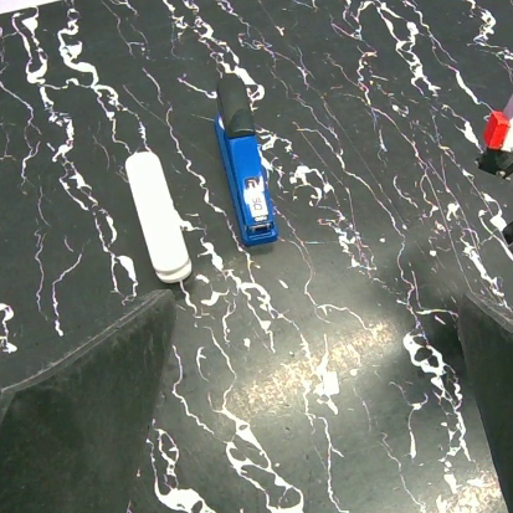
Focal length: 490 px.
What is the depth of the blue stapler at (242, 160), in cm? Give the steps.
Real span ≈ 15.8 cm
Endpoints: (223, 78), (261, 242)
Apparent span = √((261 - 223)² + (242 - 78)²) = 168 px
Distance = focal length · real span / apparent span = 490 · 15.8 / 168 = 46.1 cm
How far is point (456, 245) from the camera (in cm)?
46.3
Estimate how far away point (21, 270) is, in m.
0.40
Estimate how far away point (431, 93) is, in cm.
54.4
